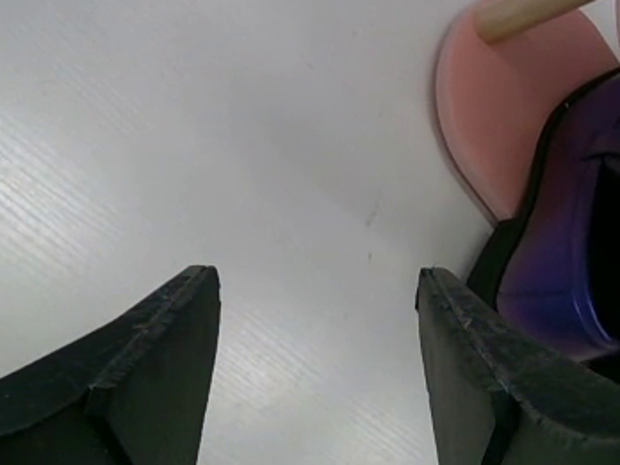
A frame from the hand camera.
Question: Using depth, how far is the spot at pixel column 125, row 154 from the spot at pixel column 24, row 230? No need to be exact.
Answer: approximately 71 mm

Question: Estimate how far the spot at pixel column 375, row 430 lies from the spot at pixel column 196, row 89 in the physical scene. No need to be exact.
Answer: approximately 251 mm

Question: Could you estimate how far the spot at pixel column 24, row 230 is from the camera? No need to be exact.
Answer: approximately 389 mm

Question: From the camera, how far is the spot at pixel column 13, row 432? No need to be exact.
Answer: approximately 68 mm

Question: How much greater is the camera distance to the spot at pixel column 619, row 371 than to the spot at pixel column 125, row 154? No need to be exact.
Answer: approximately 77 mm

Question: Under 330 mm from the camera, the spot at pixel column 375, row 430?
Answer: no

